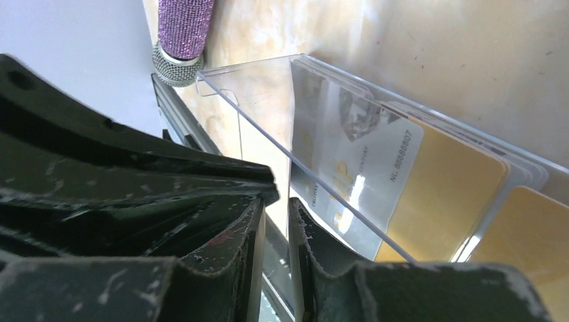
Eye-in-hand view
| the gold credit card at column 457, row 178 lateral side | right |
